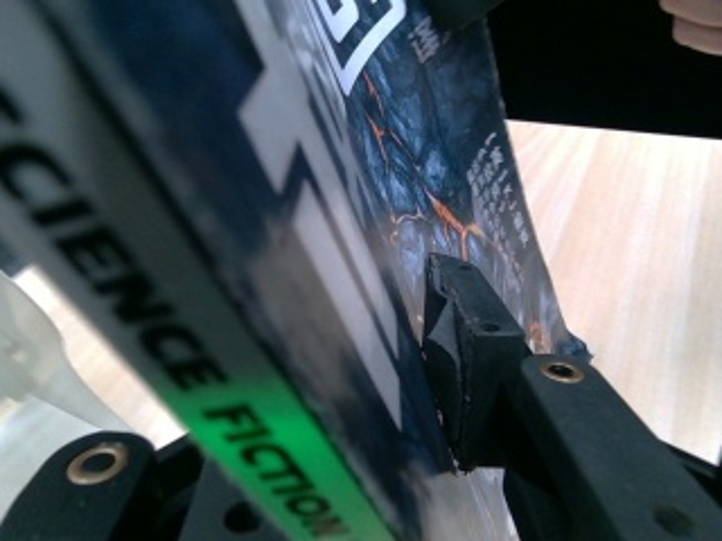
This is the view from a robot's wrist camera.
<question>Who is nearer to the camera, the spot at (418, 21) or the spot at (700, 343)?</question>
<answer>the spot at (418, 21)</answer>
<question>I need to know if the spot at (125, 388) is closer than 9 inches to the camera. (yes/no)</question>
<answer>no</answer>
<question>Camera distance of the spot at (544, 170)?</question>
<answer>16 inches</answer>
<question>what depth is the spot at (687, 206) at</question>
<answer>14 inches</answer>
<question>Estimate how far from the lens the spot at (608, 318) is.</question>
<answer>12 inches</answer>
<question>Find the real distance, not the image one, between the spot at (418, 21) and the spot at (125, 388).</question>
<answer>11 inches</answer>
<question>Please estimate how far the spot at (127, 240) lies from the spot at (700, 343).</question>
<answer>12 inches</answer>
